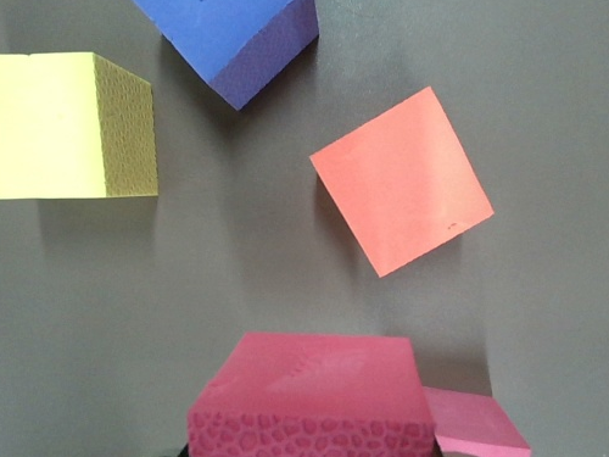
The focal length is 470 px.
How much is the width of the orange block at (400,179)?

0.058 m

Let me know the depth of the orange block at (400,179).

0.205 m

